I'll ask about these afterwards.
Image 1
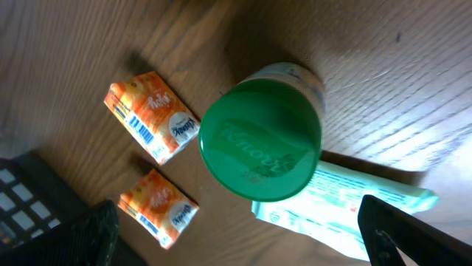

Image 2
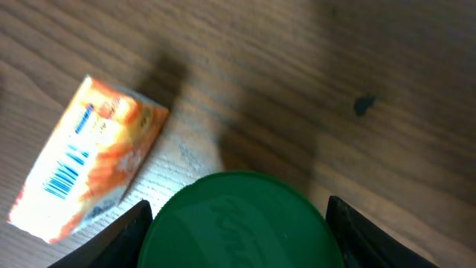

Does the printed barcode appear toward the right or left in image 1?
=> Left.
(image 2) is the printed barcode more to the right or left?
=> Left.
